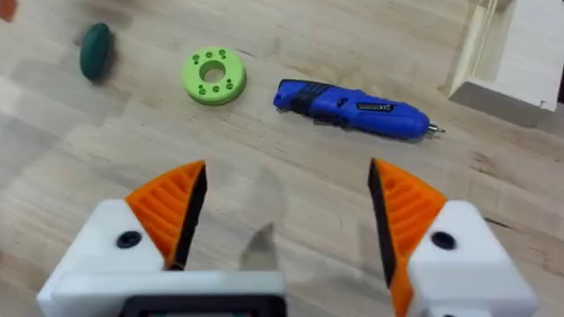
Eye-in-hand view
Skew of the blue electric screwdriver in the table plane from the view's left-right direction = 15 degrees
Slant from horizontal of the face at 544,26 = 1 degree
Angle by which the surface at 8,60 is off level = 0 degrees
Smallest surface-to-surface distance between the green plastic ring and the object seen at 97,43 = 11.4 centimeters
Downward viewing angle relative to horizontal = 73 degrees
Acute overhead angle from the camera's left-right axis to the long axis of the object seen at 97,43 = 84 degrees
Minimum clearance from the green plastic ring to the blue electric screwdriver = 5.1 centimeters
